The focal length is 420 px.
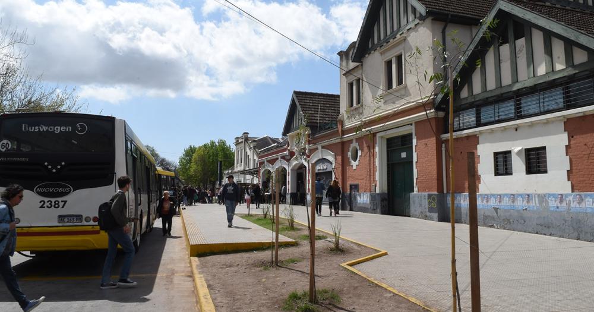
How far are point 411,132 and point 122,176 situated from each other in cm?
1247

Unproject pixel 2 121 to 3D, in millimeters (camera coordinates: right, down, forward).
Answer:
(-5268, -617, 7453)

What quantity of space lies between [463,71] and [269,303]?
37.5ft

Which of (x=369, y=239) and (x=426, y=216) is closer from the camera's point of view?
(x=369, y=239)

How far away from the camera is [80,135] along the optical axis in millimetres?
7648

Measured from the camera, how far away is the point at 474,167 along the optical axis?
347cm

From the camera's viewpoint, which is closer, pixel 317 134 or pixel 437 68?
pixel 437 68

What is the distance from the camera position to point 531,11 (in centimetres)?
1135

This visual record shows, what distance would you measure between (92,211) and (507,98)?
37.8 feet

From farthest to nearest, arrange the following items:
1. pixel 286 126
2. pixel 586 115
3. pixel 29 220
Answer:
pixel 286 126, pixel 586 115, pixel 29 220

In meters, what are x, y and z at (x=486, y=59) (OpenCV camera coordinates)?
(6.09, -3.09, 13.36)

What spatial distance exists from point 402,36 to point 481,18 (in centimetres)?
304

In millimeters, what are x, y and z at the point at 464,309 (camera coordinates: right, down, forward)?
(1873, 1711, 4648)

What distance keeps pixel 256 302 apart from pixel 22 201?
4699 millimetres

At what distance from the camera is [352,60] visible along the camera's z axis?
813 inches

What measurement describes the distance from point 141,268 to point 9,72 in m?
14.3

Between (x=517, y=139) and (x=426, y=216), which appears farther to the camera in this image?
(x=426, y=216)

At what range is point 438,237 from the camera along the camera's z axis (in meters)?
10.7

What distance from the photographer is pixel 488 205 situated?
13.1m

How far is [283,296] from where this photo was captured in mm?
5449

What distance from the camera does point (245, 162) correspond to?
164 feet

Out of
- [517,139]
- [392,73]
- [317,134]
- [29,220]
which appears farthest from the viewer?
[317,134]

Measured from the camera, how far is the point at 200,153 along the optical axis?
250 feet
